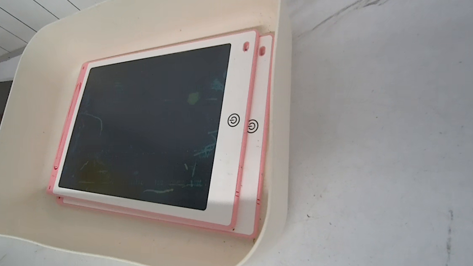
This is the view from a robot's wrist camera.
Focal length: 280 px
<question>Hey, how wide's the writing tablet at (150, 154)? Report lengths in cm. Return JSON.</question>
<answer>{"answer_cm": 19.0}</answer>
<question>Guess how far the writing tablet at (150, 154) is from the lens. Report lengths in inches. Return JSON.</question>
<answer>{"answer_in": 12.3}</answer>
